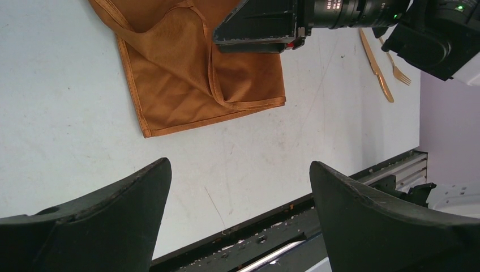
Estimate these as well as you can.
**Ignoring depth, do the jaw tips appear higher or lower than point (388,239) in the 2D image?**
higher

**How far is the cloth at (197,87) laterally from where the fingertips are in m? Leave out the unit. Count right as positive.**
-0.055

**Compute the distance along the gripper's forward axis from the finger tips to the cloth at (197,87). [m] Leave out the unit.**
0.171

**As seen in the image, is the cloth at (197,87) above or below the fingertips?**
above

